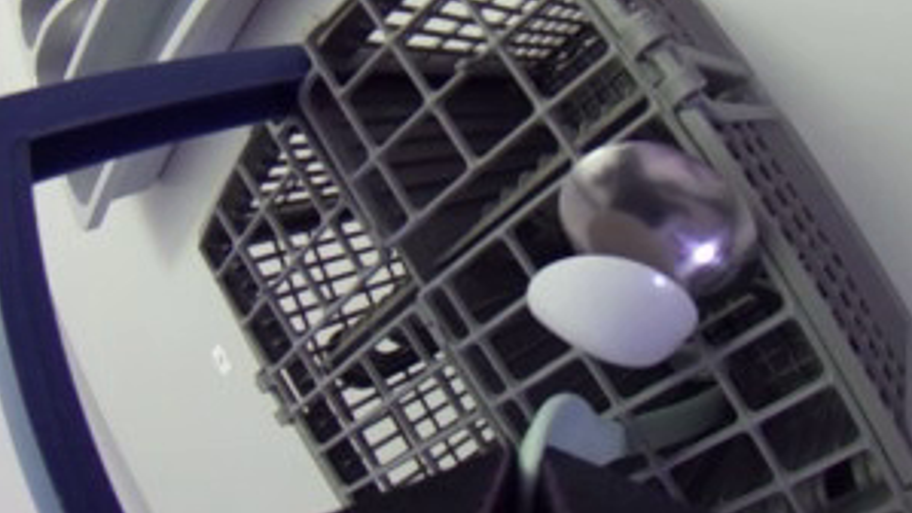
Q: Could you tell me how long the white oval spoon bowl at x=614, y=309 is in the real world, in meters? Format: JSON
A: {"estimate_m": 0.026}
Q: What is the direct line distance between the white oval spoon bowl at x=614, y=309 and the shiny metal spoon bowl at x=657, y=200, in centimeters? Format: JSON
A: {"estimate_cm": 1.8}
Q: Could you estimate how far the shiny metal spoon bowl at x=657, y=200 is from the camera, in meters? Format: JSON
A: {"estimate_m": 0.105}
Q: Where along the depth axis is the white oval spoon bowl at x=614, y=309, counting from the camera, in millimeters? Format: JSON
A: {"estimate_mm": 107}
